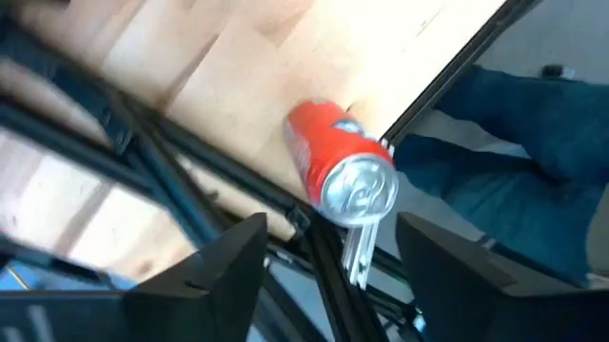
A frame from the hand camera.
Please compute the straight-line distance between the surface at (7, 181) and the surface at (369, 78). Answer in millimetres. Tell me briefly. Straight-line distance, the surface at (7, 181) to the surface at (369, 78): 341 millimetres.
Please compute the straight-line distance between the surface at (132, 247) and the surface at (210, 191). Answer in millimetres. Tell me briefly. Straight-line distance, the surface at (132, 247) to the surface at (210, 191): 108 millimetres.
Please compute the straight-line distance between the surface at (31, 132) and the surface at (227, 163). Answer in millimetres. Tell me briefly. Straight-line distance, the surface at (31, 132) to the surface at (227, 163): 153 millimetres.
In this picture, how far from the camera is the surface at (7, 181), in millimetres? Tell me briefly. Seen from the camera, the surface at (7, 181) lies at a depth of 267 millimetres.
